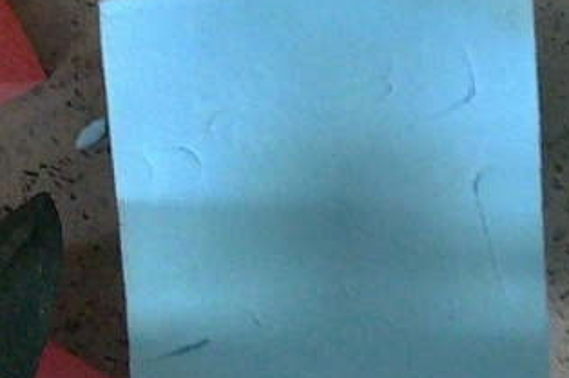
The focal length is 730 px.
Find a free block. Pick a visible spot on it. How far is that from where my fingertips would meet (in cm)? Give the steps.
Where the fingertips would meet: pixel (350, 244), depth: about 10.2 cm
Free block: pixel (327, 158), depth: about 9.6 cm
Forward = object depth - fingertip depth = 9.6 - 10.2 = -0.6 cm
Right of the fingertips: about -0.4 cm
Down from the fingertips: about -1.3 cm
Distance = sqrt(forward^2 + right^2 + down^2) = sqrt((-0.6)^2 + (-0.4)^2 + (-1.3)^2) = 1.5 cm
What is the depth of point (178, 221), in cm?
9.5
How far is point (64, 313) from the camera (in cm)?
15.6
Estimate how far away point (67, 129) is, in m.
0.155
